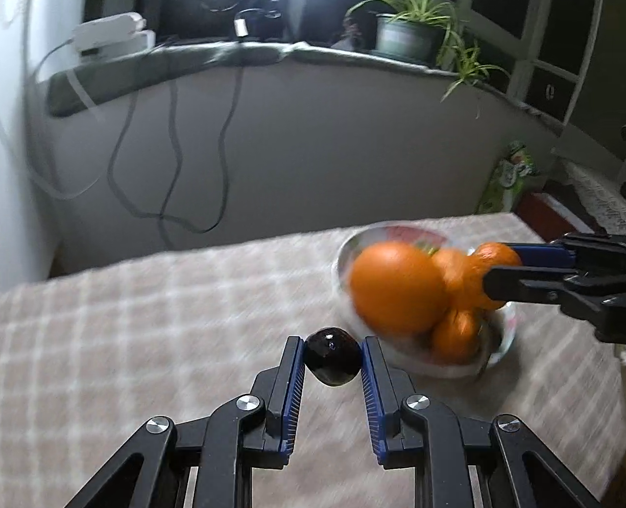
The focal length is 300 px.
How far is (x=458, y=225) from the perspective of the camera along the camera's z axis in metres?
0.40

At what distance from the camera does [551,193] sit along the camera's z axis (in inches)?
33.17

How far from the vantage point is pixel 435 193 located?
799 millimetres

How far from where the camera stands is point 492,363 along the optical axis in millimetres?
188

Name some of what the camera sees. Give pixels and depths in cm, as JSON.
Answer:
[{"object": "small dark plum", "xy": [331, 357], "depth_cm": 10.9}, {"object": "potted plant", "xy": [407, 25], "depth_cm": 50.2}, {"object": "mandarin", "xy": [493, 256], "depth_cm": 14.8}, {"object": "green packet", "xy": [509, 177], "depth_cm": 78.4}, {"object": "bowl", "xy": [500, 349], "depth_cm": 20.2}]

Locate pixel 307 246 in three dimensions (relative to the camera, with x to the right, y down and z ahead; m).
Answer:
(-0.006, -0.008, 0.325)

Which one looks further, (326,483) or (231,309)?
(231,309)

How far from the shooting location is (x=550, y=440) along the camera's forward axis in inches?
6.27

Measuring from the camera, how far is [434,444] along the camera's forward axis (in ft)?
0.19

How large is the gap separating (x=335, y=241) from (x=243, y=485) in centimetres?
29.7

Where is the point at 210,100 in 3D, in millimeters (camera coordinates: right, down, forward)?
(-171, -253, 430)

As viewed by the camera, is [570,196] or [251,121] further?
[570,196]

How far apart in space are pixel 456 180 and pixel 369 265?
739 millimetres

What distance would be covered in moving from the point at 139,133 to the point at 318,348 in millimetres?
475

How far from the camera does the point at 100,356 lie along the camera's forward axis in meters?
0.19

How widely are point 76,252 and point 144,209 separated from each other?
0.20m

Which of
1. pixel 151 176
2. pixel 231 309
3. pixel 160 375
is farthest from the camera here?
pixel 151 176

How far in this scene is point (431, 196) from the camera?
2.628ft
